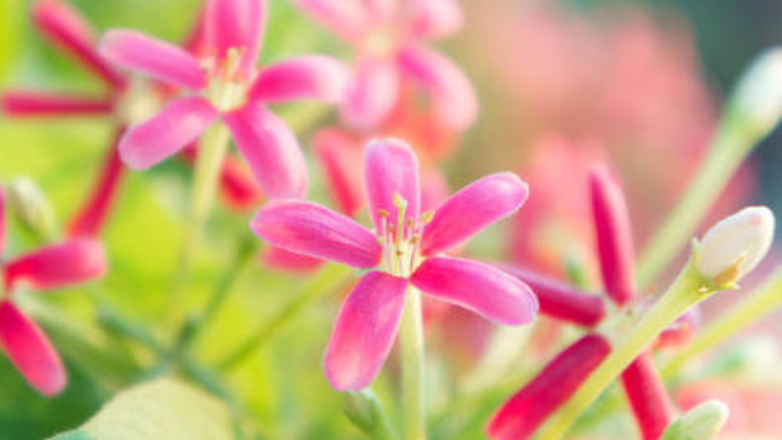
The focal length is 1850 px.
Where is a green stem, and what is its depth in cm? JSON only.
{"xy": [200, 200], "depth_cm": 24.6}
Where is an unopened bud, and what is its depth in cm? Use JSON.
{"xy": [735, 246], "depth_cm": 21.4}
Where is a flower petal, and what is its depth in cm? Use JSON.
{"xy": [612, 234], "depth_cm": 22.8}
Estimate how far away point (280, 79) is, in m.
0.231
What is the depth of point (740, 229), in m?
0.214
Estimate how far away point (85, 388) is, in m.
0.246
